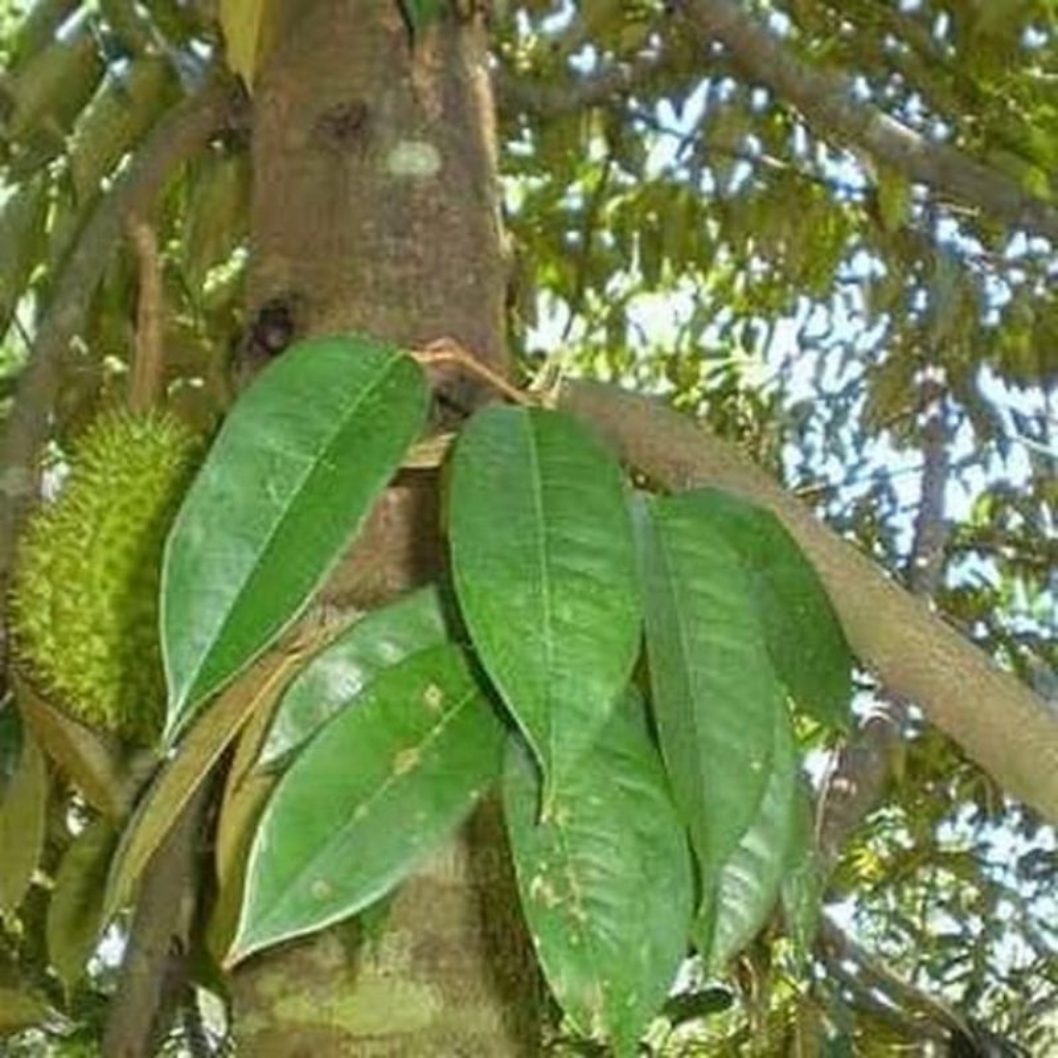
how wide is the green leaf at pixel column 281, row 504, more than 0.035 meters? yes
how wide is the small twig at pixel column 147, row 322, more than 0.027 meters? no
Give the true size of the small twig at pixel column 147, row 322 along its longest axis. approximately 0.11 meters
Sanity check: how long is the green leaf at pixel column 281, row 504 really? approximately 0.17 meters
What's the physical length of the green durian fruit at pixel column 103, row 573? approximately 0.18 meters
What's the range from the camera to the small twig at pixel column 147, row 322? approximately 1.85 meters
